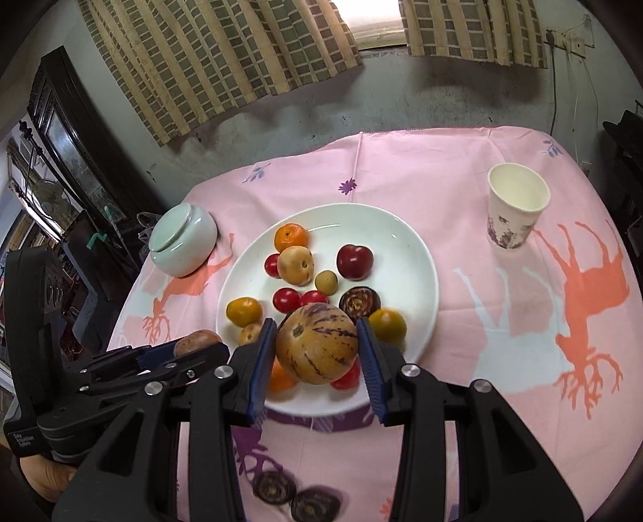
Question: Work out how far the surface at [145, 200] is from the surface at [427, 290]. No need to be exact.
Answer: roughly 1530 mm

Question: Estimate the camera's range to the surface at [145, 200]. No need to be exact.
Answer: roughly 1170 mm

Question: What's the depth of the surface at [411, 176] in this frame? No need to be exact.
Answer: roughly 332 mm

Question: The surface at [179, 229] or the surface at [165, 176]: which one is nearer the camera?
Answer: the surface at [179, 229]

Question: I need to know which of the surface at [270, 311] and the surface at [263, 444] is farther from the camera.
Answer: the surface at [270, 311]

